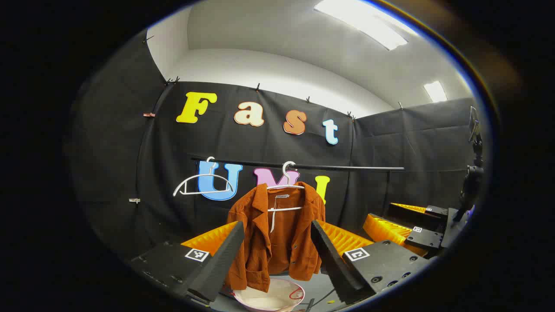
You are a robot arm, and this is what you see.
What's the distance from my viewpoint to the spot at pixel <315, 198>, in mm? Close to 480 mm.
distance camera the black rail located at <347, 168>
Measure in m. The depth is 0.404 m.
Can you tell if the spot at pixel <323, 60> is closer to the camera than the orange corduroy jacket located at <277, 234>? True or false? false
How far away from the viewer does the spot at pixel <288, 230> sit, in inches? 18.3 in.
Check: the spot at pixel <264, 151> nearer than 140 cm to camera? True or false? true
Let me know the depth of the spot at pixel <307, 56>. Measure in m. About 1.689 m.
